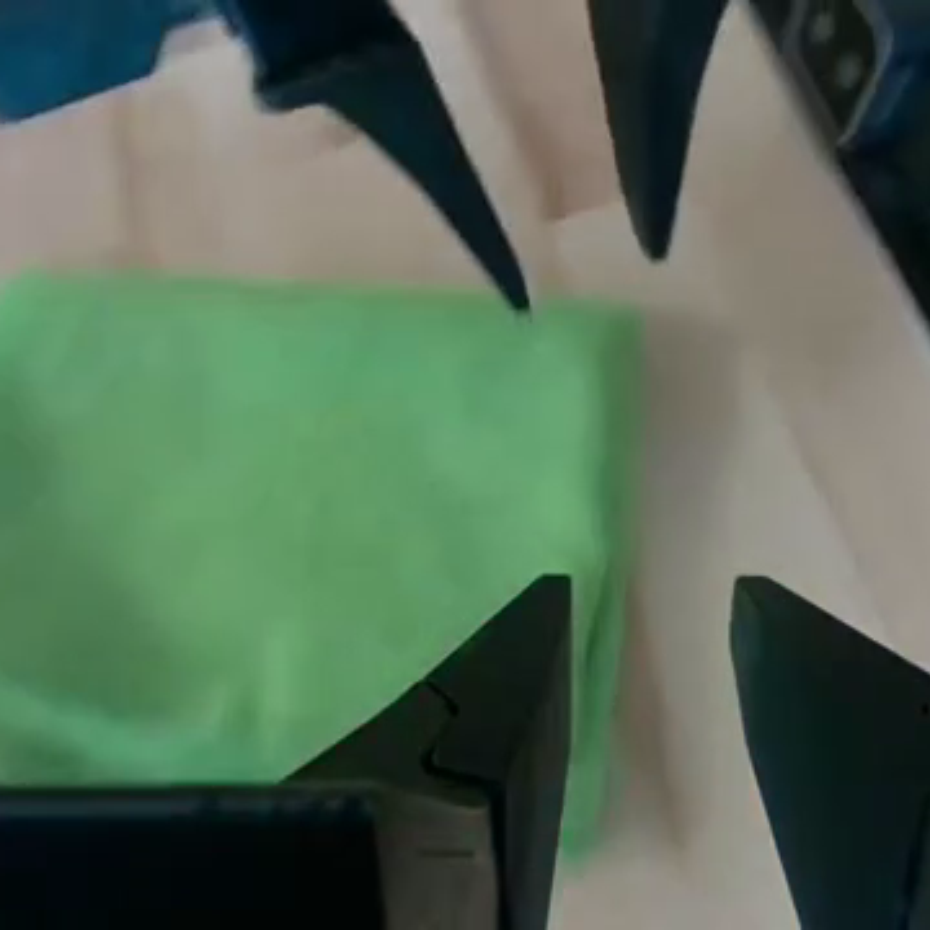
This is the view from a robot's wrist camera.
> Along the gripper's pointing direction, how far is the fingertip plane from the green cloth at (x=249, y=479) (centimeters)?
13.6cm or so.
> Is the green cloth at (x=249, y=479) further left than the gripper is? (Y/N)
Y
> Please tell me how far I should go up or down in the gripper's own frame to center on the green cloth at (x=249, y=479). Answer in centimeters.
You'd move 3.1cm down.
